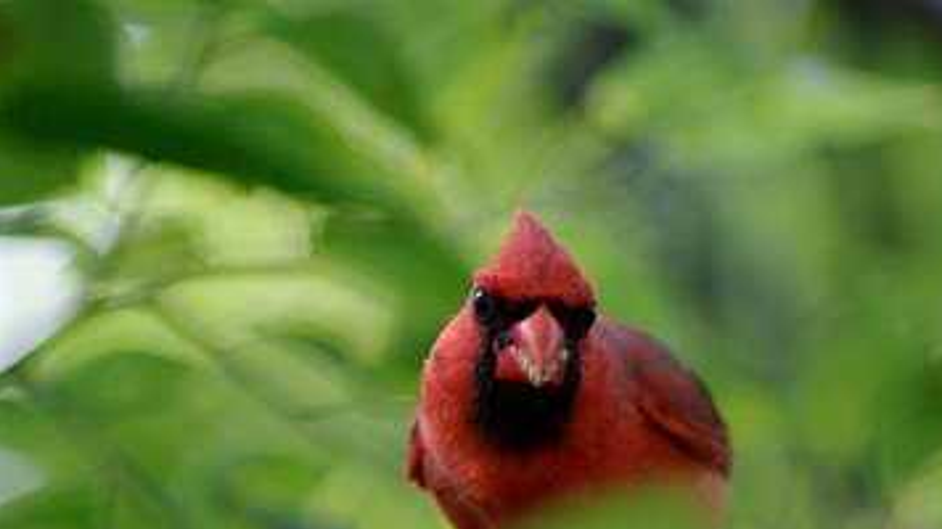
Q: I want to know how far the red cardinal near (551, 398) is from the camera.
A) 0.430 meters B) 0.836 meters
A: B
